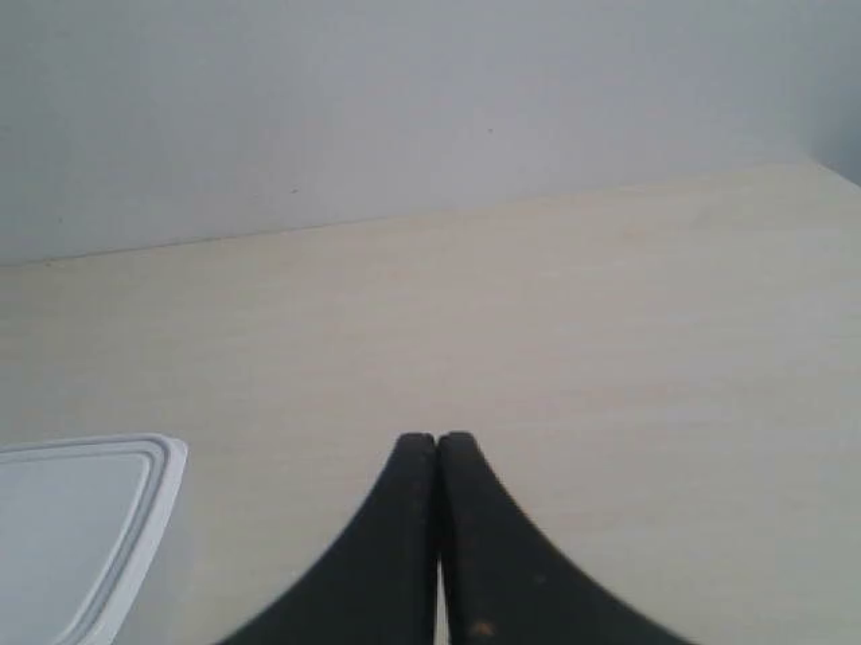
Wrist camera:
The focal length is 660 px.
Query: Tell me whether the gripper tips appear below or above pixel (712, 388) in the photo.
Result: Below
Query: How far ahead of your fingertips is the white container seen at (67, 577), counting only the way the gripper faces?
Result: Approx. 12.0 cm
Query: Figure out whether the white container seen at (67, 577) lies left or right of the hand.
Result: Left
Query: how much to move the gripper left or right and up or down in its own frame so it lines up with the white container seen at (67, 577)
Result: Left: 15.0 cm / down: 13.2 cm
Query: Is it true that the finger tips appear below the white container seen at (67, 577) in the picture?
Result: No
